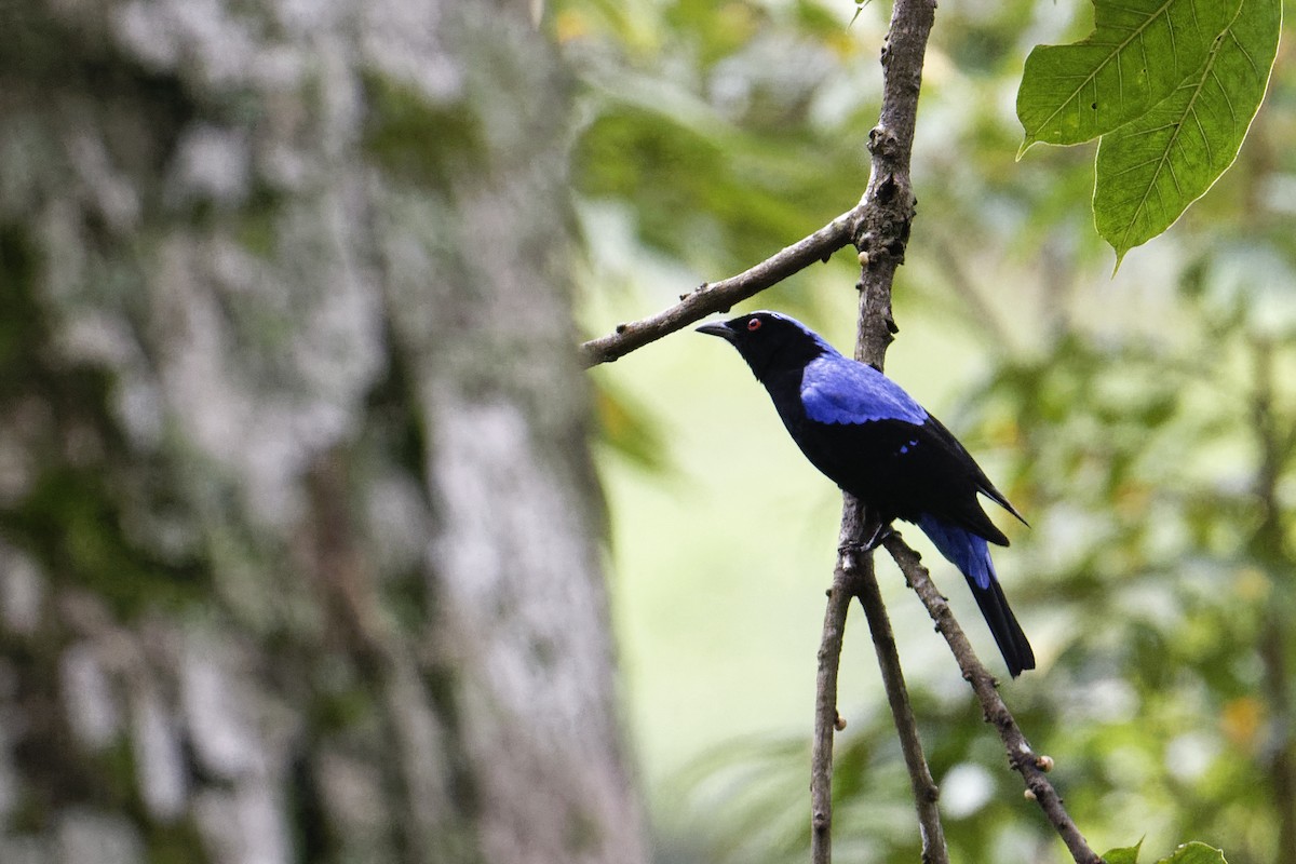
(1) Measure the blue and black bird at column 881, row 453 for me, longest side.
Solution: 8.9 in.
